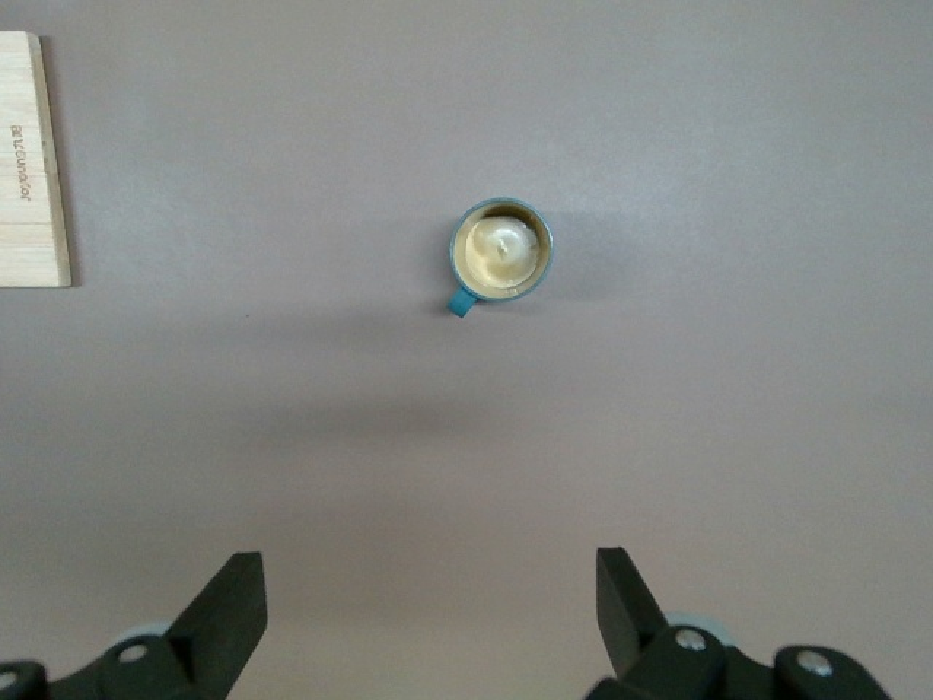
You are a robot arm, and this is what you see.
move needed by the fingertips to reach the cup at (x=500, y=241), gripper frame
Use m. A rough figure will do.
Right 0.04 metres, up 0.12 metres, forward 0.39 metres.
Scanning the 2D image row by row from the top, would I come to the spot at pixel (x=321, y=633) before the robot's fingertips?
No.
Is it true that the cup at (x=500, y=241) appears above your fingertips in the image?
Yes.
